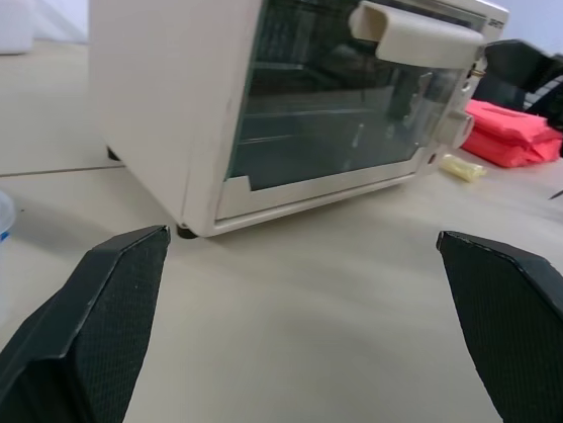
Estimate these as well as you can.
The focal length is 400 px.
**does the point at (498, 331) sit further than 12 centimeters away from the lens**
nope

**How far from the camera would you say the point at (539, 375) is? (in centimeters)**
6.6 centimeters

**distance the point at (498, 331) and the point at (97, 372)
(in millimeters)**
73 millimeters

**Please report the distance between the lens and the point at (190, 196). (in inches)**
9.5 inches

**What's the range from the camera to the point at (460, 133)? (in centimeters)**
38.5 centimeters

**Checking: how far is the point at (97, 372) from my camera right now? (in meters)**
0.063 meters

